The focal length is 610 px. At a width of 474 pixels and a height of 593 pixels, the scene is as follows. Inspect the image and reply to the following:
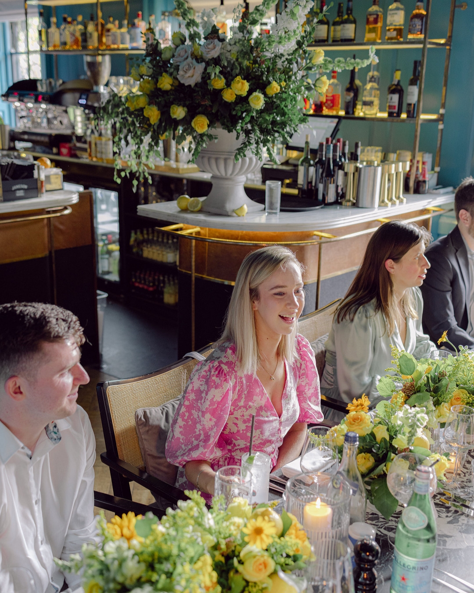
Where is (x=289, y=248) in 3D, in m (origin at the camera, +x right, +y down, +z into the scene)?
(0.30, -0.27, 3.39)

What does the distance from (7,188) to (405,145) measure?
2.88 m

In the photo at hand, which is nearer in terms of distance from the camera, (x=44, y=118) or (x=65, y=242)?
(x=65, y=242)

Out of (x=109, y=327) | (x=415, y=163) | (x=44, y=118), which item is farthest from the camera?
(x=44, y=118)

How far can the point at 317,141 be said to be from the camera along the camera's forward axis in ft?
14.0

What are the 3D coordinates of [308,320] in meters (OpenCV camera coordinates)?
(0.31, 0.10, 2.65)

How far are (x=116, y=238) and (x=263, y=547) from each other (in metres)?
5.26

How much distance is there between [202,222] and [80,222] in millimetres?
1446

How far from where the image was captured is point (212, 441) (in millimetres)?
1819

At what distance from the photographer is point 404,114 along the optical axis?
413 centimetres

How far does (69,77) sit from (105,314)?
3449mm

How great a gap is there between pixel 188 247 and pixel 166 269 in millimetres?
2004

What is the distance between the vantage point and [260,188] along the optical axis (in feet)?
15.1

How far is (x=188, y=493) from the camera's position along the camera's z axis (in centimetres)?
99

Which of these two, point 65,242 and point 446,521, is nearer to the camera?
point 446,521

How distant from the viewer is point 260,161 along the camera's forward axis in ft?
10.8

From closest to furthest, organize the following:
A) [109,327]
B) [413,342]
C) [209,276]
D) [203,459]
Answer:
[203,459], [413,342], [209,276], [109,327]

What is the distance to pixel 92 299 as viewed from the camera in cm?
448

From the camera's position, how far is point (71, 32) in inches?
255

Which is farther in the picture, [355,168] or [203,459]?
[355,168]

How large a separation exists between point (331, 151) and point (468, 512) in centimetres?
268

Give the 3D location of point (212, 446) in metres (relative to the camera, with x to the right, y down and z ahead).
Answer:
(-0.07, 0.45, 1.82)

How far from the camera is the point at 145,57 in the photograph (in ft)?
10.3
